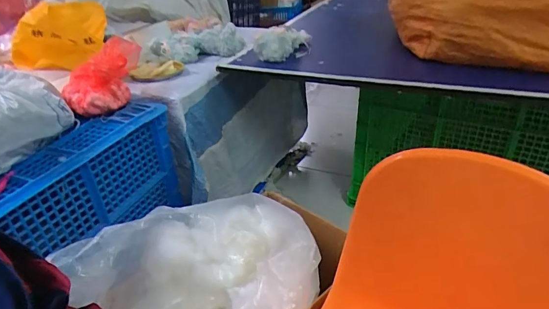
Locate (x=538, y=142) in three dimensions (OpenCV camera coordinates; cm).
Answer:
(63.7, -2.9, 95.0)

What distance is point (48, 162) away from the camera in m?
0.61

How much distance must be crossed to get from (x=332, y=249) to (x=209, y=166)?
1.129ft

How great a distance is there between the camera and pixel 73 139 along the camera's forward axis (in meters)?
0.68

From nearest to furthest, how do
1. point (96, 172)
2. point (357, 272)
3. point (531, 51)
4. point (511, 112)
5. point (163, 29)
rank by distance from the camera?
point (357, 272), point (96, 172), point (531, 51), point (511, 112), point (163, 29)

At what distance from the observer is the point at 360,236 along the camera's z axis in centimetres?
57.6

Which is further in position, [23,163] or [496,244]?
[23,163]

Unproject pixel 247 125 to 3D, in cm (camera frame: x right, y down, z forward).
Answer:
(-8.0, -8.3, 110.4)

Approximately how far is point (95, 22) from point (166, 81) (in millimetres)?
205

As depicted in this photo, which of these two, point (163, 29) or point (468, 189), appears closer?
point (468, 189)

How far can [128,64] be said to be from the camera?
82.1 cm

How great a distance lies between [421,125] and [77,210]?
0.86 meters

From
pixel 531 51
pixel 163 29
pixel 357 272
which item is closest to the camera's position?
pixel 357 272

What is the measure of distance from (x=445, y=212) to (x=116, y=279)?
51.6cm

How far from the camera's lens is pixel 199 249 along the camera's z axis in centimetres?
66.2

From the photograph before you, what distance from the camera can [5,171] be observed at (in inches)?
23.15

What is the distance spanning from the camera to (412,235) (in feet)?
1.76

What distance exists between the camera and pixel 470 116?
0.95 metres

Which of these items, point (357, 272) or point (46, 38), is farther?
point (46, 38)

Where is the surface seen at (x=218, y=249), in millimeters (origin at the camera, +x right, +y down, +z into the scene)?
(-98, 166, 664)

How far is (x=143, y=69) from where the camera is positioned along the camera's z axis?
0.93 metres

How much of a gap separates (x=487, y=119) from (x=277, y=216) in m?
0.59

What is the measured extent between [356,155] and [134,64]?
0.78 metres
